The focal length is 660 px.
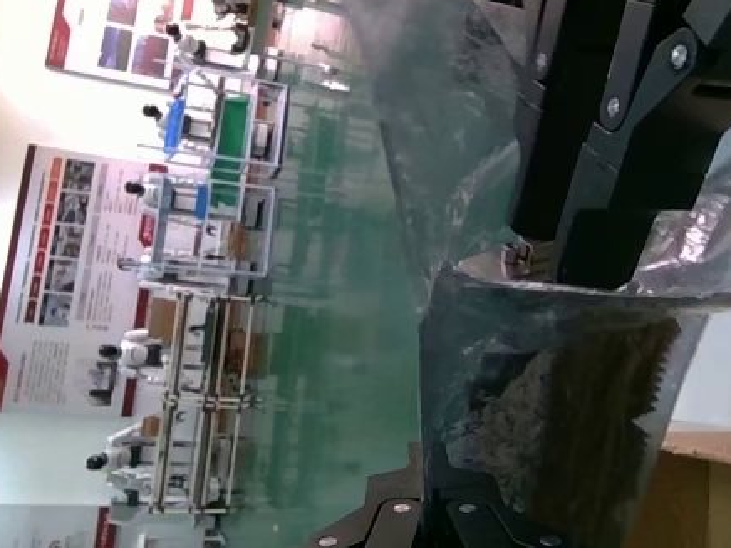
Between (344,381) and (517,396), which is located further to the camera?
(344,381)

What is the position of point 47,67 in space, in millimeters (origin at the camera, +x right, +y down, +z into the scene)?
(-3066, -1997, 6355)

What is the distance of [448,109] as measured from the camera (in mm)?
174

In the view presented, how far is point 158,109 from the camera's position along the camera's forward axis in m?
6.23

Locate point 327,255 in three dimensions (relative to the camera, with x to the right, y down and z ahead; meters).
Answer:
(-0.241, -0.127, 4.352)

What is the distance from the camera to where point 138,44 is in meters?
6.41

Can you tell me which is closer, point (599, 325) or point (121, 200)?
point (599, 325)

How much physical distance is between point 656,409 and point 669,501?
0.32 m

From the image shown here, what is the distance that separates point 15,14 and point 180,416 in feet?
13.58

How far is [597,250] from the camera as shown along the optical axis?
16.3 centimetres

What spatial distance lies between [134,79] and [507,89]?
694.2cm

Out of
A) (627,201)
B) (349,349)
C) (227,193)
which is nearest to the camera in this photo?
(627,201)

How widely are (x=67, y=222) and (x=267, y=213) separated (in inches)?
77.06

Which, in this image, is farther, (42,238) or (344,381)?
(42,238)

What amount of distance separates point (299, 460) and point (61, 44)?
4.67 m

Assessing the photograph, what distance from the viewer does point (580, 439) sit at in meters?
0.18

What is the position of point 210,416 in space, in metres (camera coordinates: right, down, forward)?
(-1.366, 1.253, 6.026)

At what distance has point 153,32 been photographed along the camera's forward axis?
6.41 metres

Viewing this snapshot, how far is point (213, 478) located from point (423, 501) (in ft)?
20.80

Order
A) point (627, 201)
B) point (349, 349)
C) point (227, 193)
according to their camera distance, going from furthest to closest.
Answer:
1. point (227, 193)
2. point (349, 349)
3. point (627, 201)

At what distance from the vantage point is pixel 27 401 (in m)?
6.30

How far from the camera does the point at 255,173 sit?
596.2 cm

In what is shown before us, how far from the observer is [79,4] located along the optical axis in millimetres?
6324
